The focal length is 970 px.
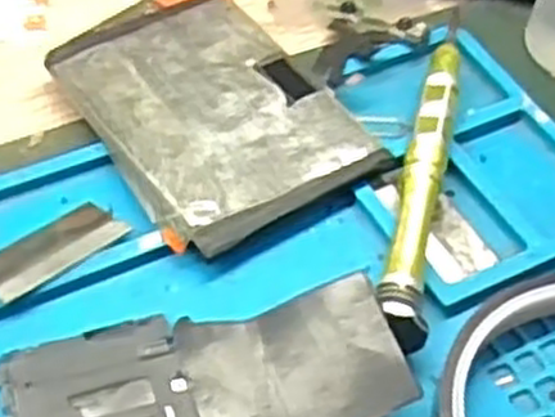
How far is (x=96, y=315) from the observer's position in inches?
9.26

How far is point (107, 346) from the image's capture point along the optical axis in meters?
0.230

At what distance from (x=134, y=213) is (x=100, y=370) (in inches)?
1.92

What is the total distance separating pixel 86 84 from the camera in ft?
0.897

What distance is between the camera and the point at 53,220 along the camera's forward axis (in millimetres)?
255

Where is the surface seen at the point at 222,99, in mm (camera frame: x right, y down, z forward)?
(-16, -31, 275)

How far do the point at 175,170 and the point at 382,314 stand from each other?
0.068m

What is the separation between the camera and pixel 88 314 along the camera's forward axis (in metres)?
0.236

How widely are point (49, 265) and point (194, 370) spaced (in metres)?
0.046

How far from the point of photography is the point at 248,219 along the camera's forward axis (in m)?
0.249

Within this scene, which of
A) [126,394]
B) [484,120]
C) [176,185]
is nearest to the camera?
[126,394]

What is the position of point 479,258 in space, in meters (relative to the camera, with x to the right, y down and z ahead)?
(0.054, 0.013, 0.262)

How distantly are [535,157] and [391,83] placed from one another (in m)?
0.048

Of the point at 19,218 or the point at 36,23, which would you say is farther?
the point at 36,23

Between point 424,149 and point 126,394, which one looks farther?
point 424,149

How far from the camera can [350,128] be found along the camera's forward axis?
273 millimetres

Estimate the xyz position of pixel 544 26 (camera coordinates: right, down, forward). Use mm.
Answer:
(85, -58, 314)

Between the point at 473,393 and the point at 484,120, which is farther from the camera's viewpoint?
the point at 484,120

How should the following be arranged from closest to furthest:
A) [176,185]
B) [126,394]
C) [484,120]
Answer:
1. [126,394]
2. [176,185]
3. [484,120]

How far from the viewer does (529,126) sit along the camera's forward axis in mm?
292

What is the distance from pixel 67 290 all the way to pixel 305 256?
6.2cm

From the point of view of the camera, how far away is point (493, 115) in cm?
29.4
